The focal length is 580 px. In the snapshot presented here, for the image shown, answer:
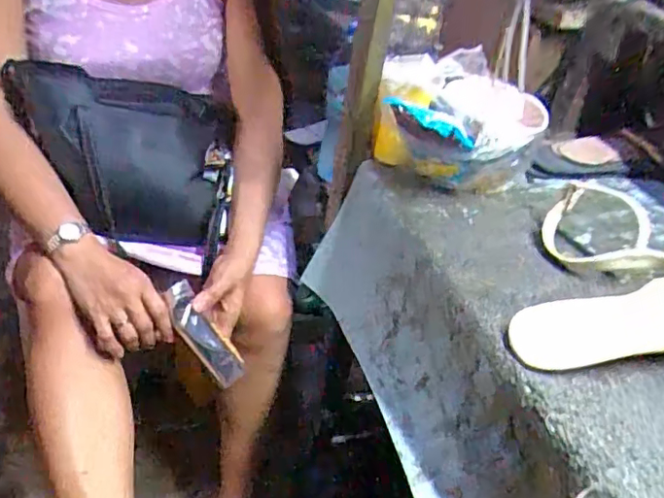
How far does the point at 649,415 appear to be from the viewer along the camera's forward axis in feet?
1.344

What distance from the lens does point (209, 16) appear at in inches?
29.93

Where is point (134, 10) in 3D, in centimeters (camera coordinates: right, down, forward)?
(-25.0, -30.2, 73.5)

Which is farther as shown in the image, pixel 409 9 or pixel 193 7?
pixel 409 9

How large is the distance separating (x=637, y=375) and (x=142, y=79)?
2.214 feet

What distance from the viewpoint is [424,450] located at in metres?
0.510

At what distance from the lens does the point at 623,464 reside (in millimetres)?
374

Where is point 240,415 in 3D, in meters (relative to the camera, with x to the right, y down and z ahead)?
(-0.125, 0.229, 0.772)

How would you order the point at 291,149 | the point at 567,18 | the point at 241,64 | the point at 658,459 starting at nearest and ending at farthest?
the point at 658,459, the point at 567,18, the point at 241,64, the point at 291,149

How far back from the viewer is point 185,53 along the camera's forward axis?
807 mm

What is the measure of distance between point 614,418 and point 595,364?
41 millimetres

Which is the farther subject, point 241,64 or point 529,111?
point 241,64

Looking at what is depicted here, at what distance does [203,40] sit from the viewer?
792mm

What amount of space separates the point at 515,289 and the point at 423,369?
114 mm

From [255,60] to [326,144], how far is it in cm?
18.2

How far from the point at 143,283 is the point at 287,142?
1.244ft

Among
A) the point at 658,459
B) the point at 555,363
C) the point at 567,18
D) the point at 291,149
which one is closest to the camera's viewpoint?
the point at 658,459

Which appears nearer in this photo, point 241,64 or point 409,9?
point 241,64

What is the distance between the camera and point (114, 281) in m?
0.629

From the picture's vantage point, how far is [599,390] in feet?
1.386

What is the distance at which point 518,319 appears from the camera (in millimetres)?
452

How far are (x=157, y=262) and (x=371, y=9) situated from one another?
1.339ft

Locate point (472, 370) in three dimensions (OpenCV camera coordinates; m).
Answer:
(0.116, 0.101, 0.478)
